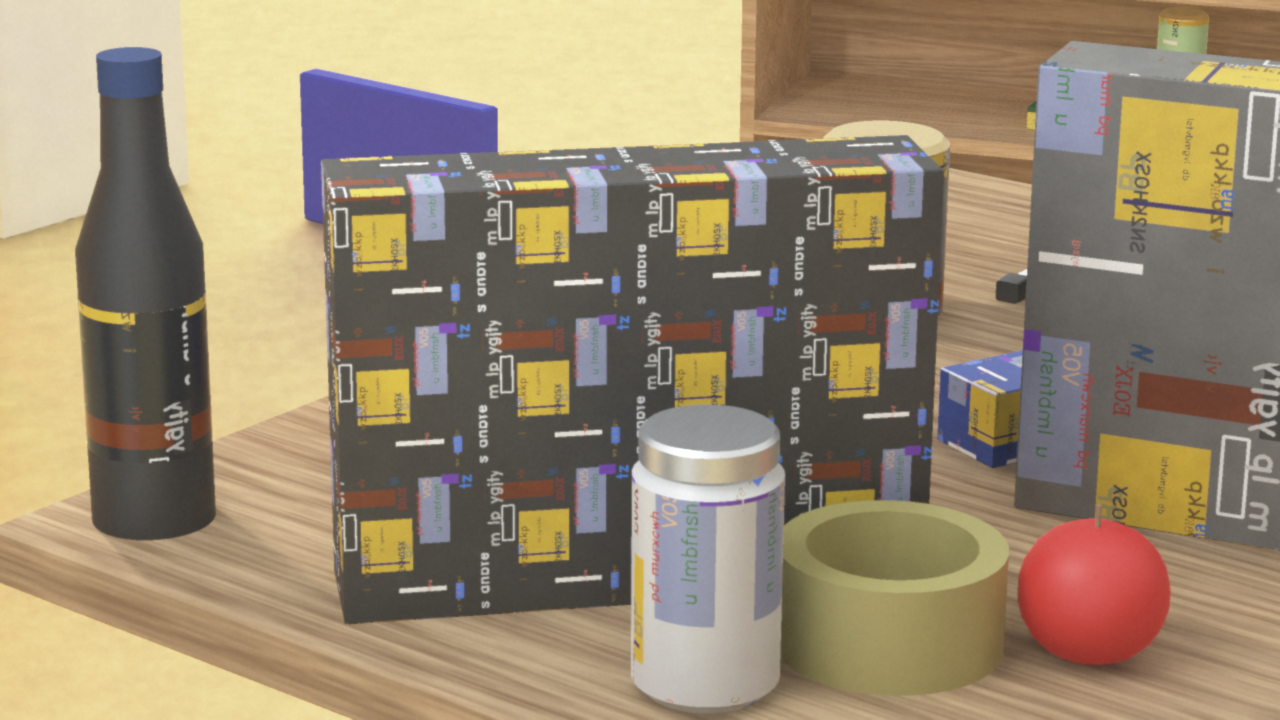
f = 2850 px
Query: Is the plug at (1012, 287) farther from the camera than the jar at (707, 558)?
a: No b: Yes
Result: b
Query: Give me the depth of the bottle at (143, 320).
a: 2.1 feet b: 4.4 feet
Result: b
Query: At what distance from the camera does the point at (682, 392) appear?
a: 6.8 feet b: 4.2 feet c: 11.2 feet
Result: b
